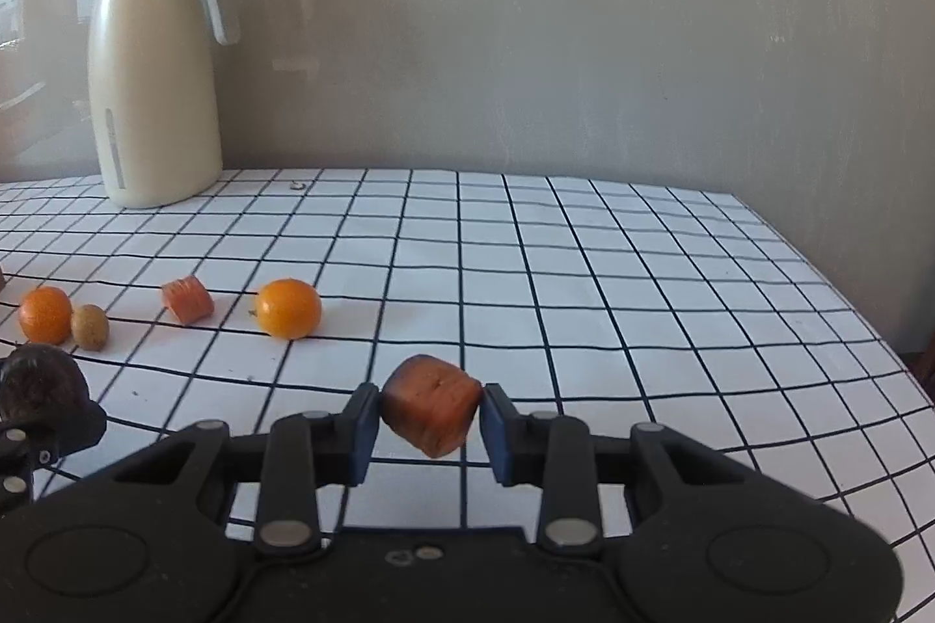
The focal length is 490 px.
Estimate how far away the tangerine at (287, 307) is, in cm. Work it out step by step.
Physical size ~ 3.2 cm
Edges: (287, 279), (287, 339)
Size in pixels = 339 - 279 = 60 px
Distance = focal length * physical size / size in pixels = 490 * 3.2 / 60 = 26.1 cm
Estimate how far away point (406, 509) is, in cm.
17.4
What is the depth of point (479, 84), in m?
0.468
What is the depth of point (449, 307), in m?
0.292
